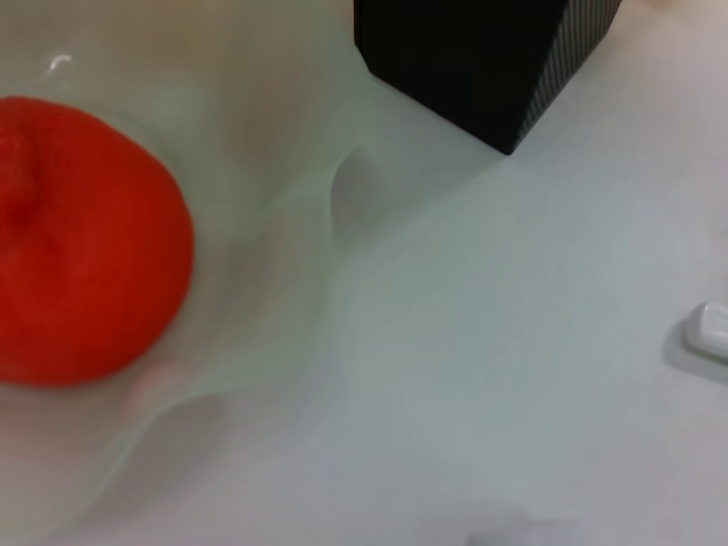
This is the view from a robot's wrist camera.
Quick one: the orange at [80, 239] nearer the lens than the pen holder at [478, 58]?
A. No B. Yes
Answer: B.
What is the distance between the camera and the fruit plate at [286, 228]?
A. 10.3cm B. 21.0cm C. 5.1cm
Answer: B.
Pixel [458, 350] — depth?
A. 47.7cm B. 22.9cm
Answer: B.
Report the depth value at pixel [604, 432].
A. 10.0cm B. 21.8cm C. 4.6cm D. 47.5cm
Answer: B.
